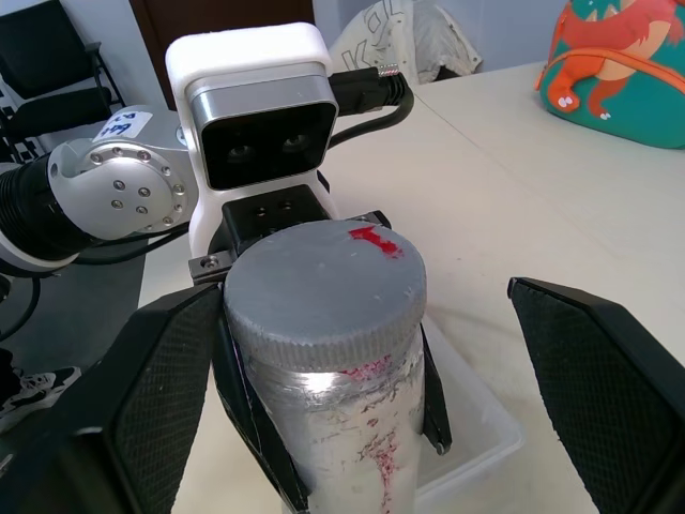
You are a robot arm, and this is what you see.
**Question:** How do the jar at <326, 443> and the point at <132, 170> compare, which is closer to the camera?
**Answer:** jar at <326, 443>

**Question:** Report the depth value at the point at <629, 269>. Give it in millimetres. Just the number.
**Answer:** 334

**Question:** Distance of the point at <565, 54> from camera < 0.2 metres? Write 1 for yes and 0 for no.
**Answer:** 0

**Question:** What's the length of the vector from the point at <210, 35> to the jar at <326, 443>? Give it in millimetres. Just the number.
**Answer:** 109

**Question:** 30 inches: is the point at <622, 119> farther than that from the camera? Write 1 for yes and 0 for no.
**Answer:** 0

